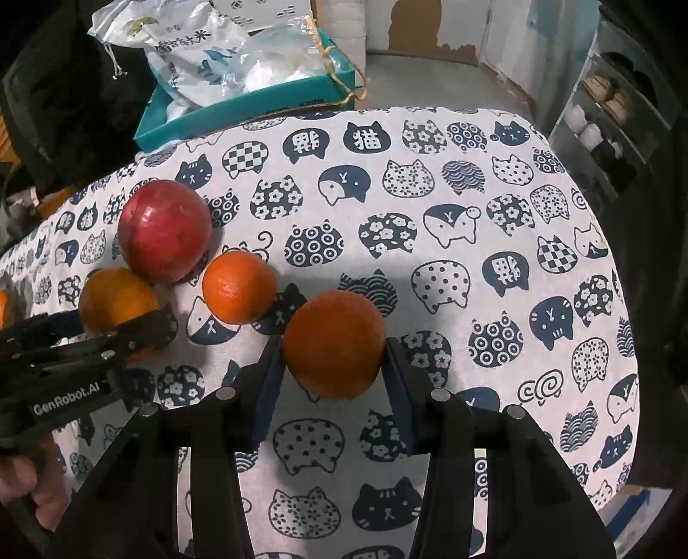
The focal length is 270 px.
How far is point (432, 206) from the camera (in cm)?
18.6
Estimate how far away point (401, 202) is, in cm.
18.9
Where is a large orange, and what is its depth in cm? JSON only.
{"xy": [115, 301], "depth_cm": 11.7}
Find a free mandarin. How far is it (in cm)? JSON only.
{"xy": [239, 285], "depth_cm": 13.6}
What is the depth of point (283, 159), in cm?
19.9
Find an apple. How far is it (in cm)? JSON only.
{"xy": [165, 229], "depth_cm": 13.5}
